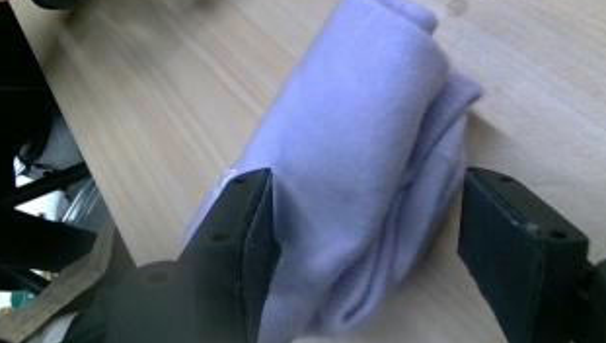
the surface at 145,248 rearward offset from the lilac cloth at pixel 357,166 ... 79 mm.
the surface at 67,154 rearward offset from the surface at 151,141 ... 1254 mm.
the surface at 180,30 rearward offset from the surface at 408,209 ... 104 mm.
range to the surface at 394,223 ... 100 mm.
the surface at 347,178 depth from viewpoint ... 106 mm.
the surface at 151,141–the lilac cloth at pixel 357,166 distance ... 124 mm.
